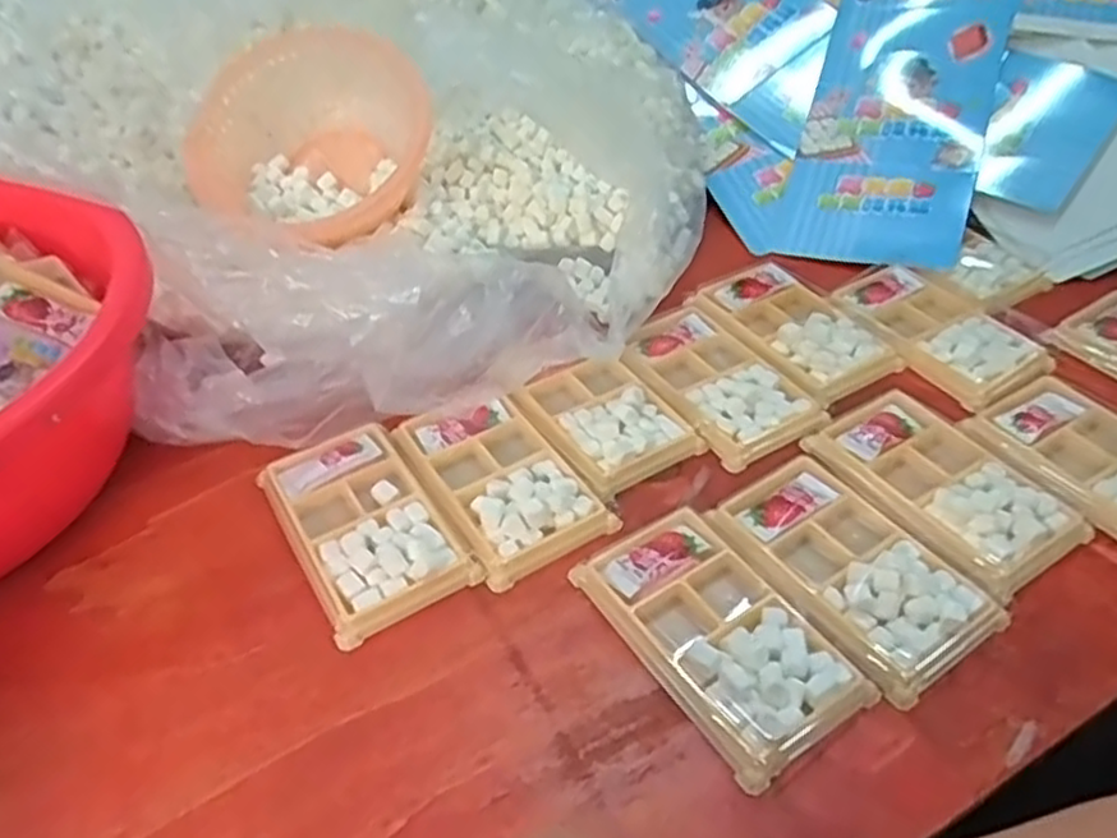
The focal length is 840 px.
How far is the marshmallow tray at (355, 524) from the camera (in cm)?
46.7
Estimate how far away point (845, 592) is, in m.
0.422
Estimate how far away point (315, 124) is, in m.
0.560
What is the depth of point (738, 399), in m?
0.538
